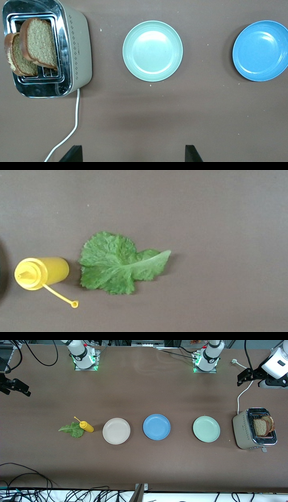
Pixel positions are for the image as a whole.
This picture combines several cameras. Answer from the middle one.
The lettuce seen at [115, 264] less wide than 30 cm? yes
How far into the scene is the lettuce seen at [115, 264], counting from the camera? 57.2 cm
